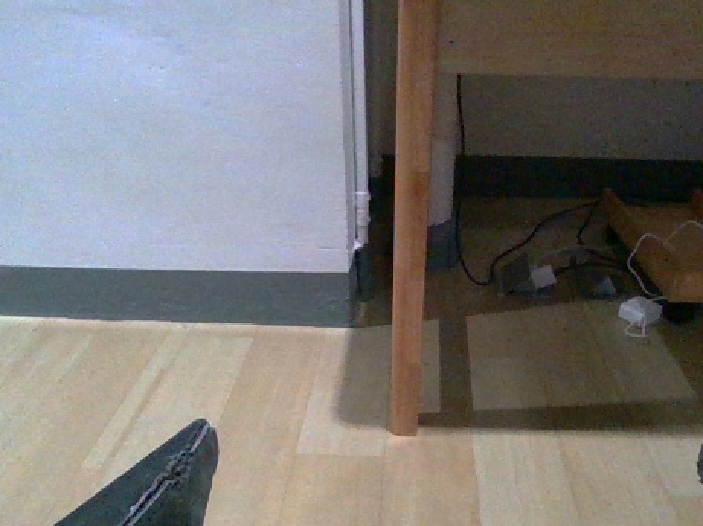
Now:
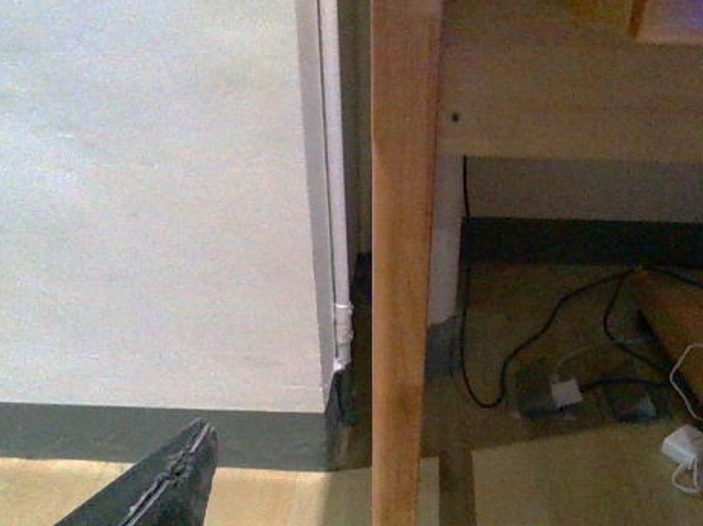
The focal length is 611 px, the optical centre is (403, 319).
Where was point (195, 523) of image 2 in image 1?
on the gripper
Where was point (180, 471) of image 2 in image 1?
on the gripper
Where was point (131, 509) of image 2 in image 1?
on the gripper
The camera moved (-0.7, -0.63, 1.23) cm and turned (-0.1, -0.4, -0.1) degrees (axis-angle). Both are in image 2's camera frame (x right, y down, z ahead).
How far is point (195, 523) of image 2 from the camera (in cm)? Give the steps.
Same point in image 1: it moves with the camera, so can't triangulate
Depth by eye: about 9.3 cm
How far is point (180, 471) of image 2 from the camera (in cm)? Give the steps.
Same point in image 1: it moves with the camera, so can't triangulate
Depth by eye: about 8.6 cm
